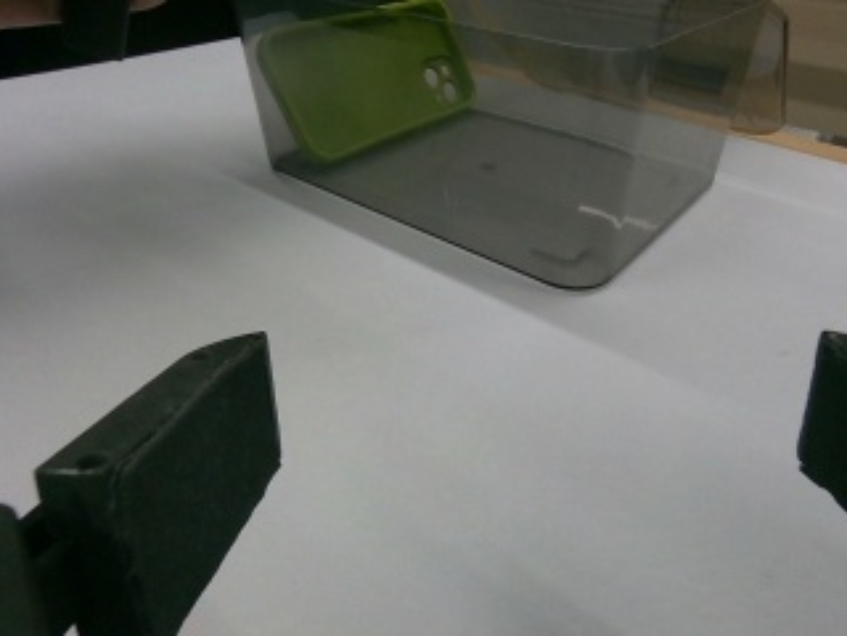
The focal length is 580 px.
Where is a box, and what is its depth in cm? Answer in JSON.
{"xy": [514, 123], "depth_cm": 21.9}
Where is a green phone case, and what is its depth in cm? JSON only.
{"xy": [366, 72], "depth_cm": 25.3}
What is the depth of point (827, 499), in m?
0.170
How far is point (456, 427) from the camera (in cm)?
18.9
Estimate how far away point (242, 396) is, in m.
0.079
